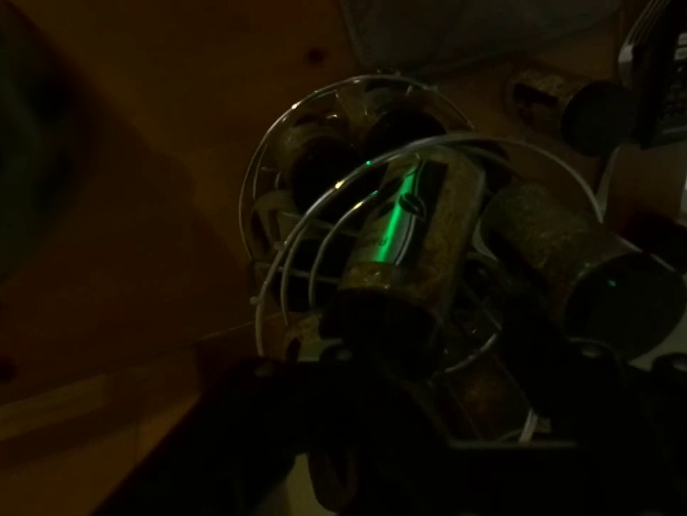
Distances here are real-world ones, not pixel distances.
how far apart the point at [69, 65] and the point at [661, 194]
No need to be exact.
0.49 m
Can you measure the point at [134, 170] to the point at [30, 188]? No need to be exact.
0.12 m
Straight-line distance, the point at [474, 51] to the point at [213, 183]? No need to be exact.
0.20 m
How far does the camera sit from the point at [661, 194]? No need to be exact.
0.48 m
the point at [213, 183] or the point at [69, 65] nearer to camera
the point at [69, 65]
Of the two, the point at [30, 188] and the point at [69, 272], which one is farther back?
the point at [69, 272]
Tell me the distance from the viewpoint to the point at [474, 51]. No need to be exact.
0.37 m
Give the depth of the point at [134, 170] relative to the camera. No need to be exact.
0.36 m
